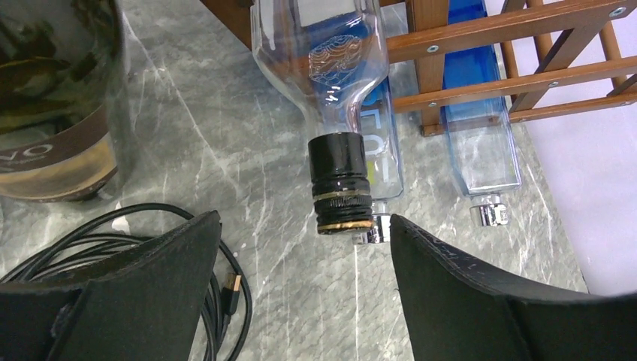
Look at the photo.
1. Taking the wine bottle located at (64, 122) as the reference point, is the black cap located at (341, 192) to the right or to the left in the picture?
Right.
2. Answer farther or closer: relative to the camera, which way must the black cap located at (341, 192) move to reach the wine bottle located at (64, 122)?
Closer.
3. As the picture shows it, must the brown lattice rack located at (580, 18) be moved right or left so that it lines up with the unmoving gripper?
Left.
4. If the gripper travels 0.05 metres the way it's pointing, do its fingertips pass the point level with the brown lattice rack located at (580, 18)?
No.
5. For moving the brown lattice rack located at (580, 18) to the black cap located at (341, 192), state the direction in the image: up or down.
Down.
